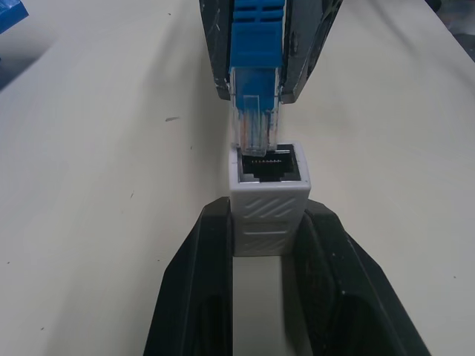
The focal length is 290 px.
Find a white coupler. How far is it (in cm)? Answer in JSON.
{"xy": [268, 195], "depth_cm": 7.4}
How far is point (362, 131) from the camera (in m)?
0.138
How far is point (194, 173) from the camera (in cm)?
12.1
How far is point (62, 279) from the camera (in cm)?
9.3
